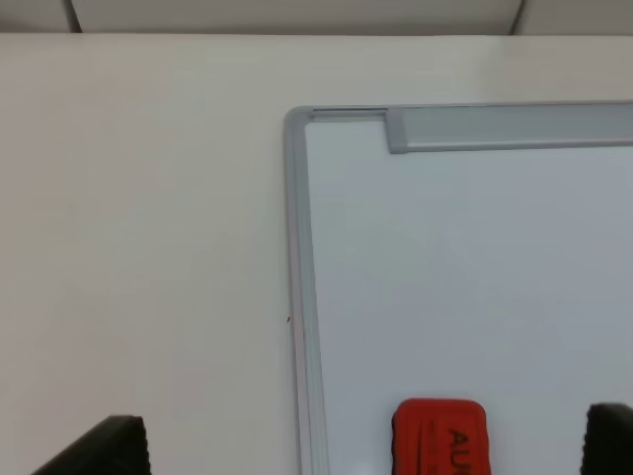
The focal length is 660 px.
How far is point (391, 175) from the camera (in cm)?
46.0
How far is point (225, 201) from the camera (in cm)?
44.0
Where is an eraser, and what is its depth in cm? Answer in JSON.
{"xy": [444, 461], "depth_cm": 33.9}
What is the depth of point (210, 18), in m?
0.499
